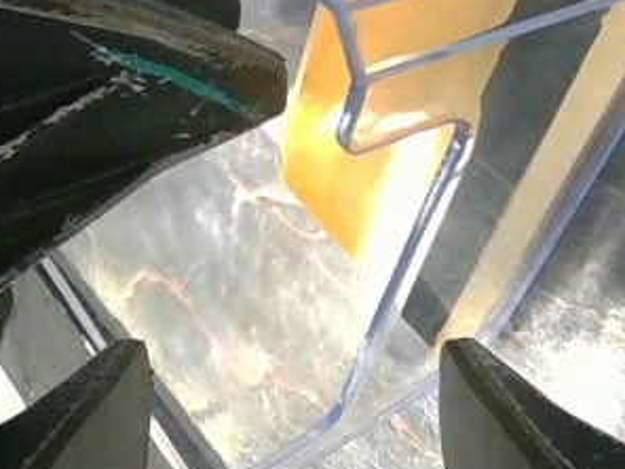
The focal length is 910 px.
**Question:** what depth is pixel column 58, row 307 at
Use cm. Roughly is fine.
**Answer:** 39

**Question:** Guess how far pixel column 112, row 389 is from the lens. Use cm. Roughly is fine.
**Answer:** 12

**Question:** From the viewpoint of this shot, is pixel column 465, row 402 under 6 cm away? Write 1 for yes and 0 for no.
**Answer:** 0

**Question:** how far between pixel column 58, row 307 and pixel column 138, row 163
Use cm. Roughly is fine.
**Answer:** 24

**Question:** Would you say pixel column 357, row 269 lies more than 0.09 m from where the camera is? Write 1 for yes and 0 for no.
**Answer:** 1

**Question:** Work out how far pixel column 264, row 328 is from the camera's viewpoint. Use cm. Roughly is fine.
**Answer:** 25

